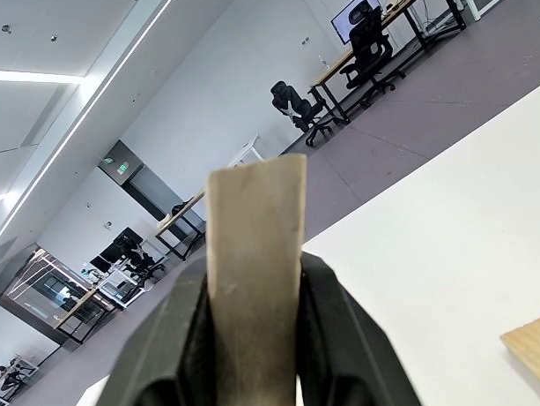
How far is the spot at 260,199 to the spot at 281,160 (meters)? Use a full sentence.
In the real scene, the spot at 260,199 and the spot at 281,160 are separated by 0.011 meters, point to point.
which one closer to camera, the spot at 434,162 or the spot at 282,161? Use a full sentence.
From the camera's viewpoint, the closer of the spot at 434,162 and the spot at 282,161 is the spot at 282,161.
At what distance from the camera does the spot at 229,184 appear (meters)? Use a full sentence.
The camera's distance to the spot at 229,184 comes out to 0.066 meters.
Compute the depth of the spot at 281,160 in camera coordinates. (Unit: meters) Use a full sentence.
Measured from the camera, the spot at 281,160 is 0.067 meters away.
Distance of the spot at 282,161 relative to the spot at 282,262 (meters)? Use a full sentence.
The distance from the spot at 282,262 to the spot at 282,161 is 0.025 meters.
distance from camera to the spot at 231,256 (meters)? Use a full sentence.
Looking through the camera, the spot at 231,256 is about 0.064 meters away.
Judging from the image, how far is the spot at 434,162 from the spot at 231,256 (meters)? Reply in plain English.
Straight-line distance, the spot at 434,162 to the spot at 231,256: 0.407 meters.
